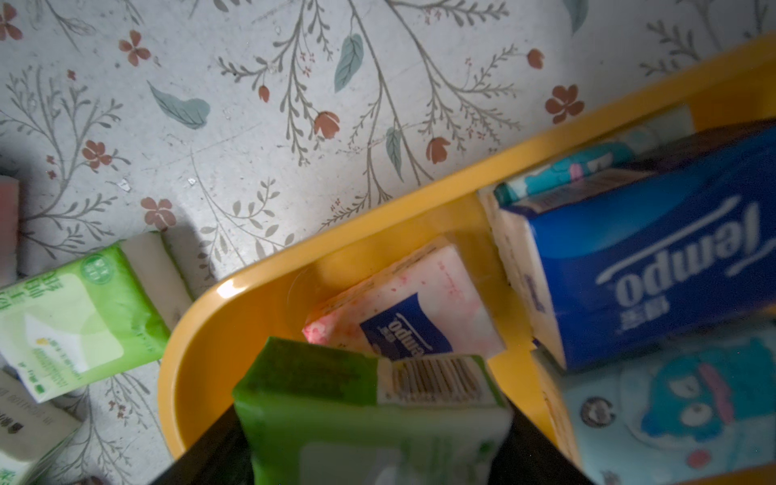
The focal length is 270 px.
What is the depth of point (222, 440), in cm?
6.2
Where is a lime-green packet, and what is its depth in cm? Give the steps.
Pixel: (87, 317)
Edges: (70, 262), (114, 373)
Span in the image = sqrt((114 - 70)**2 + (373 - 262)**2) = 119 px
Physical span ~ 5.1 cm
Distance from the camera = focal length * physical span / span in the image = 270 * 5.1 / 119 = 11.6 cm
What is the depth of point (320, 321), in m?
0.119
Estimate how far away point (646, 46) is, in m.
0.124
